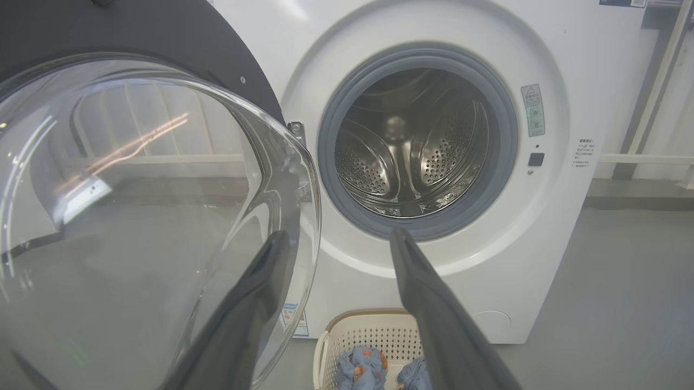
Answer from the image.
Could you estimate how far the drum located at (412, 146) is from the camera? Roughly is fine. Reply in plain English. Roughly 481mm from the viewpoint.
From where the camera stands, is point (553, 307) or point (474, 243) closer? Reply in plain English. Point (474, 243), it seems.
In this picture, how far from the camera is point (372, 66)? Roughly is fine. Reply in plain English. The depth is 385mm.
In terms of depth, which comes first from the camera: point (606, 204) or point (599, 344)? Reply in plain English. That would be point (599, 344).
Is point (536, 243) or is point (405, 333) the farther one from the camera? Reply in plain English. It would be point (405, 333).
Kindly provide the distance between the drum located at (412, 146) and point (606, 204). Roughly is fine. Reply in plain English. Roughly 1277mm.
